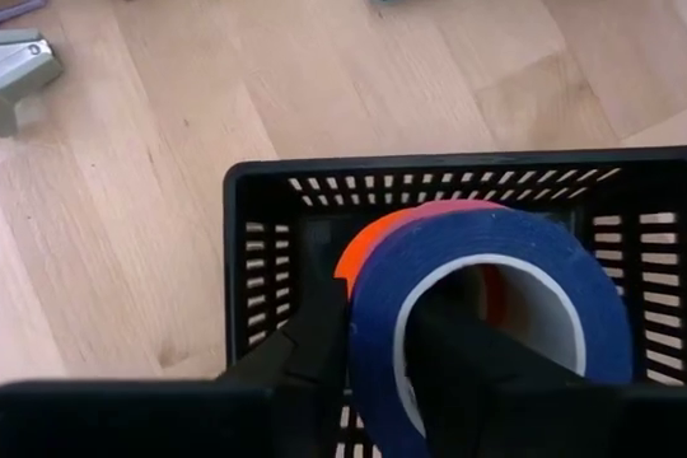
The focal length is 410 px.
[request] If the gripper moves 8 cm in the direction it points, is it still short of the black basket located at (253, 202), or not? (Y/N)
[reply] N.
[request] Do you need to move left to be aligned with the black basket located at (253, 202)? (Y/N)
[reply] Y.
